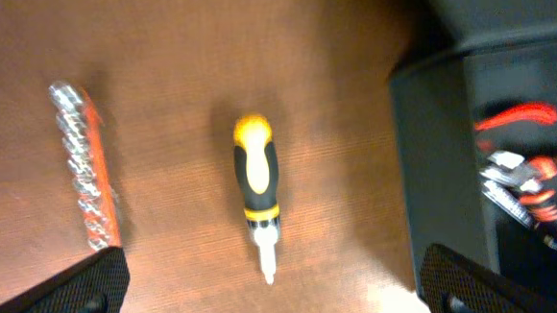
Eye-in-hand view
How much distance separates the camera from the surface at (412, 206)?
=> 9.4 in
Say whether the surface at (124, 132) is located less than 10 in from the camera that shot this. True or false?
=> true
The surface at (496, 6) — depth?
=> 6.8 in
